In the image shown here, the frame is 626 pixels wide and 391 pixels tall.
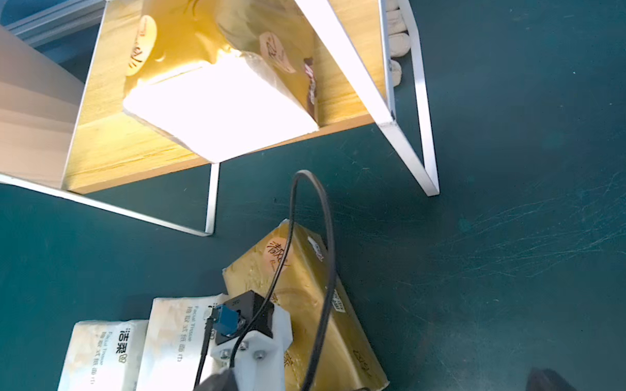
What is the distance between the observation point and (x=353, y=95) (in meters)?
0.229

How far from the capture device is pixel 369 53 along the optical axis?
235 millimetres

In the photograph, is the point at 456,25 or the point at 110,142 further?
the point at 456,25

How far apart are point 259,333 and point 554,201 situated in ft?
0.912

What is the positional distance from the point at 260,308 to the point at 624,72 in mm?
392

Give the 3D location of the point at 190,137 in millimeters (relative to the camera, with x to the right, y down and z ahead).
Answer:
(-73, -34, 237)

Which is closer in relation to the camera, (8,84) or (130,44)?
(130,44)

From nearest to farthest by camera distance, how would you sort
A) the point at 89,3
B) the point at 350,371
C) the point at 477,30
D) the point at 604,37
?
1. the point at 350,371
2. the point at 604,37
3. the point at 477,30
4. the point at 89,3

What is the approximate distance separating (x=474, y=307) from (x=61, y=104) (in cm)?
57.8

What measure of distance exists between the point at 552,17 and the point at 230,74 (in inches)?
14.35

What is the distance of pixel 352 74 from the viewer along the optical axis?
181 mm

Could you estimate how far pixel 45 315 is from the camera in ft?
1.829

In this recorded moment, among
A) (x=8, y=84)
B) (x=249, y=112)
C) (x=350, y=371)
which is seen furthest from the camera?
(x=8, y=84)

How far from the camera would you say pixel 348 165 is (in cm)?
40.8

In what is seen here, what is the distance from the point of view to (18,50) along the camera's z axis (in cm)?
50.9

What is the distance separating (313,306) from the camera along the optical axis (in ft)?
0.982

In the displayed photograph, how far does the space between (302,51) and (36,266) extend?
0.573 m

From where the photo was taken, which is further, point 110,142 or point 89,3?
point 89,3

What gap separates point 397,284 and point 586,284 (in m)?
0.168

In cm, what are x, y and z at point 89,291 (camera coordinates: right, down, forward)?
(-29.4, 12.2, 53.3)

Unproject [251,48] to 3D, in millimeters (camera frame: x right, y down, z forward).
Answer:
(-30, -71, 190)

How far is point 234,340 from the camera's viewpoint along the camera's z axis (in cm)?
24.0

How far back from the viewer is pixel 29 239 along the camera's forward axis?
63.1 centimetres
